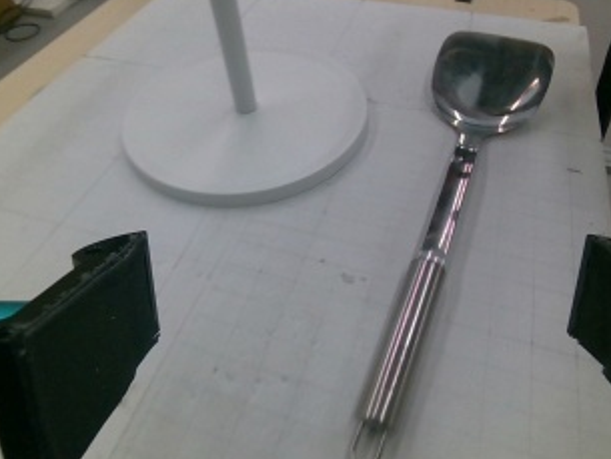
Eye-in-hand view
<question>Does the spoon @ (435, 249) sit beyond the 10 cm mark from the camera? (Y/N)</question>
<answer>Y</answer>
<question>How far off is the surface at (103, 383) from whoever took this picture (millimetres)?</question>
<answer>Roughly 70 mm.</answer>
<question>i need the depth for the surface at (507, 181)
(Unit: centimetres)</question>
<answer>About 32.3 cm from the camera.</answer>
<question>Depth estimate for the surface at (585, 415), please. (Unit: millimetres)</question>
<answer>218 mm from the camera.</answer>
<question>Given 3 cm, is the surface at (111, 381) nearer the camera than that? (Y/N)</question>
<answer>N</answer>
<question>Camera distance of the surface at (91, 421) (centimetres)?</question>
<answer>6.7 cm from the camera.</answer>
